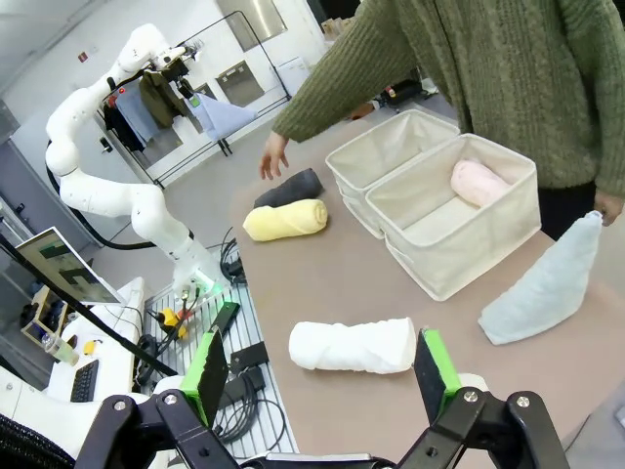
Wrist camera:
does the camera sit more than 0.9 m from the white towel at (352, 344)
No
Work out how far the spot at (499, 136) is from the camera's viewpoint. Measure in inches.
24.6
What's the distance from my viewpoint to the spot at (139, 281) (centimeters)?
133.9
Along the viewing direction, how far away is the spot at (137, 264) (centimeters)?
326.8
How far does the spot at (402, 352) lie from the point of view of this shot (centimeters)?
50.6
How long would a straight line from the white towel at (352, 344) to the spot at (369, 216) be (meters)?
0.315
